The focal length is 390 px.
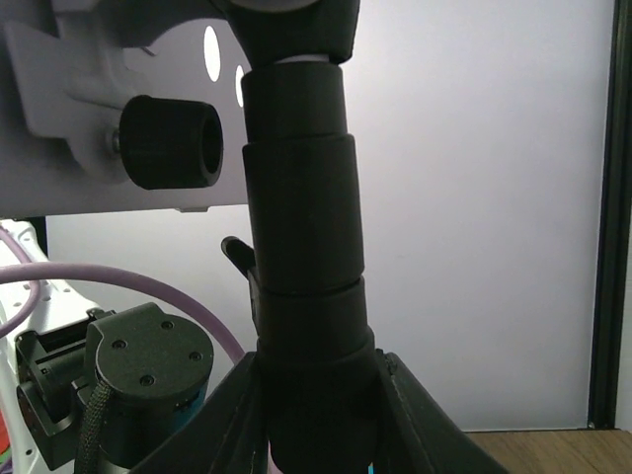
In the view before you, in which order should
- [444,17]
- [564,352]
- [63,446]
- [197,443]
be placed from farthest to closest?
[564,352] → [444,17] → [63,446] → [197,443]

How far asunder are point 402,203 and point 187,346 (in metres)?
0.508

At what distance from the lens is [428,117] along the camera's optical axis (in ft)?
2.031

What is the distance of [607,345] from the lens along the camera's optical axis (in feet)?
2.125

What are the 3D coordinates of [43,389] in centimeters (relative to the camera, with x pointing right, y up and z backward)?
(-16.4, -9.3, -23.2)

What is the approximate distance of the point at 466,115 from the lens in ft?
2.015

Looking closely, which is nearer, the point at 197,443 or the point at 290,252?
the point at 197,443

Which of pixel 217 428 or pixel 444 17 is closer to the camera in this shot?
pixel 217 428

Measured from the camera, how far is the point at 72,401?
232mm

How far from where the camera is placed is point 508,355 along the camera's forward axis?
68.7 centimetres

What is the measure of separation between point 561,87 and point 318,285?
0.691 meters

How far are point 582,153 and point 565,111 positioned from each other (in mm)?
74

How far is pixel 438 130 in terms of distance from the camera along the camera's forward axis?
0.622m

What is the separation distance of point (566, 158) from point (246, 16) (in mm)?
693

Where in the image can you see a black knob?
(173, 143)

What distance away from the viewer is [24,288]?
30.6 cm

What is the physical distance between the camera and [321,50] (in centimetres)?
7.4

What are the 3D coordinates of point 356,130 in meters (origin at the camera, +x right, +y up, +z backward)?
(0.070, 0.174, -0.630)
